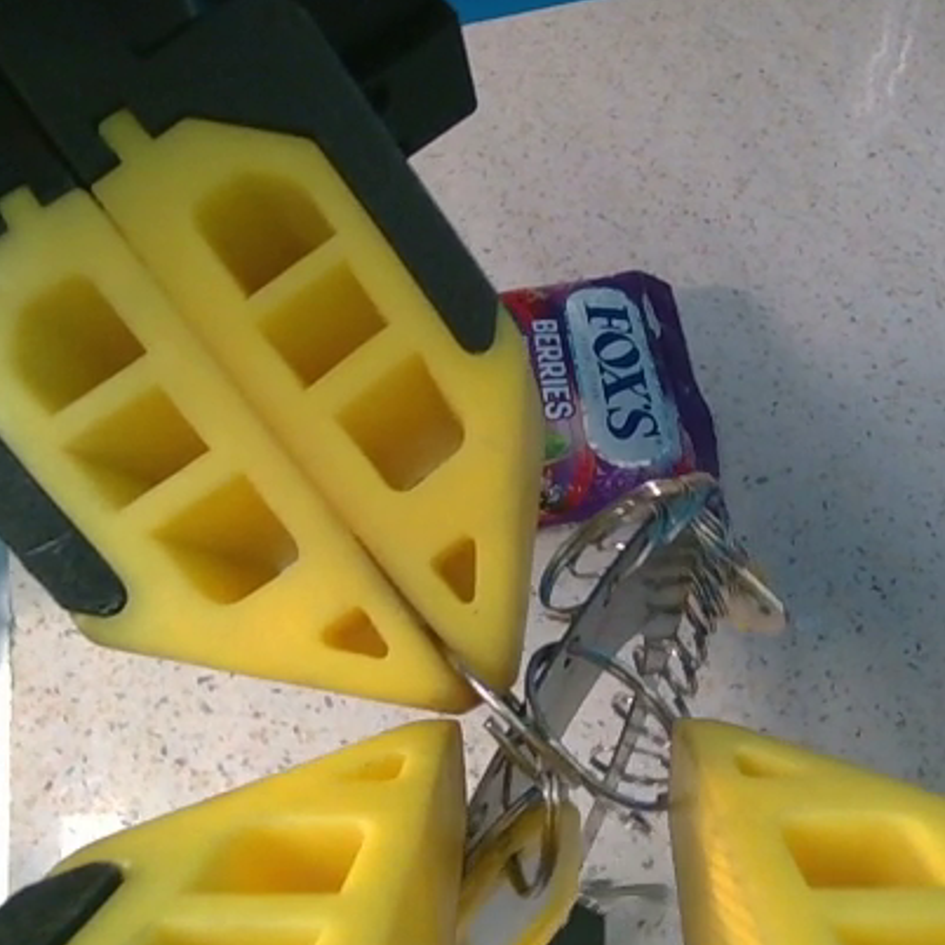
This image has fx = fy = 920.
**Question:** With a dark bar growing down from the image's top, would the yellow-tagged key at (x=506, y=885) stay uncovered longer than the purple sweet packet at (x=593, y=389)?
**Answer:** Yes.

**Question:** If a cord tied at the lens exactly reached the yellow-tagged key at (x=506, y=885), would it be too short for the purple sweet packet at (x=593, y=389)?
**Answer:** Yes.

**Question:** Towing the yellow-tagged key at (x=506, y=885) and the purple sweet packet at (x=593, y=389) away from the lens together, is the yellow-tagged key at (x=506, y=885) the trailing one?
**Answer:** Yes.

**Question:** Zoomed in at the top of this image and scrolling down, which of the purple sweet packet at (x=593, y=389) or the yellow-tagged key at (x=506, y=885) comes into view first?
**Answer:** The purple sweet packet.

